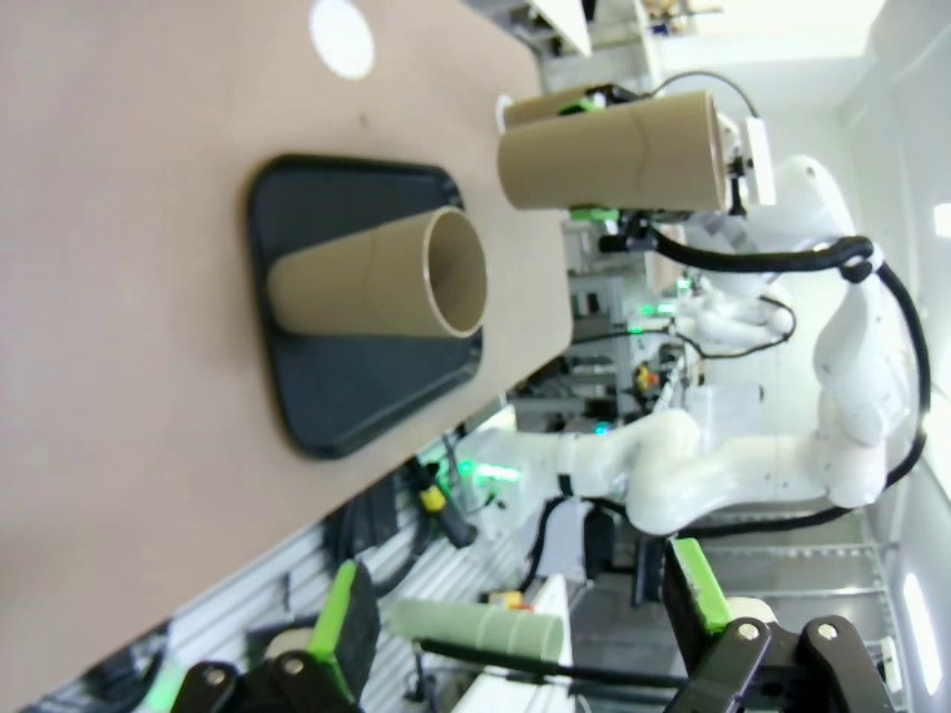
Operator: gripper aperture needed for the tray cup at (372,275)? Roughly is fine.
Robot: 7 cm
